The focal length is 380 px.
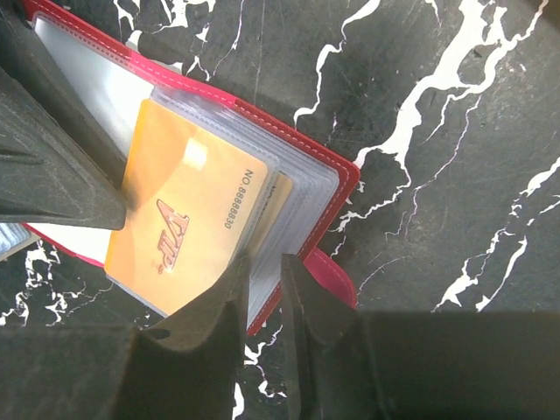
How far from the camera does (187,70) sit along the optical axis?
6.02 inches

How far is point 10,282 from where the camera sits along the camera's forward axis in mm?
231

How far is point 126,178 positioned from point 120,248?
3.3 cm

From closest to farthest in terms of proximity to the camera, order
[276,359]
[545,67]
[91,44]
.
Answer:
1. [545,67]
2. [91,44]
3. [276,359]

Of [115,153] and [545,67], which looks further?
[115,153]

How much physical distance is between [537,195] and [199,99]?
0.433ft

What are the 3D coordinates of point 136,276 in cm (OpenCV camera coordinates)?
(-6.4, 3.0, 16.6)

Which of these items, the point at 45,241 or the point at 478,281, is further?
the point at 45,241

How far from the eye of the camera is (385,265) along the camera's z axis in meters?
0.167

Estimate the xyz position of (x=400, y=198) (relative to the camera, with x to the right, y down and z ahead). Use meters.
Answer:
(0.048, -0.005, 0.154)

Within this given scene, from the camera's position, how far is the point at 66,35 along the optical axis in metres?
0.148

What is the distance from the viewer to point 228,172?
0.134 metres

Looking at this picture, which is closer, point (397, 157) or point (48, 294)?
point (397, 157)

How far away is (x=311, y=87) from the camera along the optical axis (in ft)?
0.475

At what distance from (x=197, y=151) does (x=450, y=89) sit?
0.092 metres

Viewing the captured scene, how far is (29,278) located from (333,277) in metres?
0.187

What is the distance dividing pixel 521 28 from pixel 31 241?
0.246 m

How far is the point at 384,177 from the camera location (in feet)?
0.499

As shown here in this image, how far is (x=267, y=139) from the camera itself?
0.143 metres

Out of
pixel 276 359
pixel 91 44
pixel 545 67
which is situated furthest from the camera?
pixel 276 359

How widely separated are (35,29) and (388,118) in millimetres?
144

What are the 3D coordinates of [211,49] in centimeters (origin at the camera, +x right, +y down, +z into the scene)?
(-2.7, -6.3, 14.7)

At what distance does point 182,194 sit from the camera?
0.470 feet
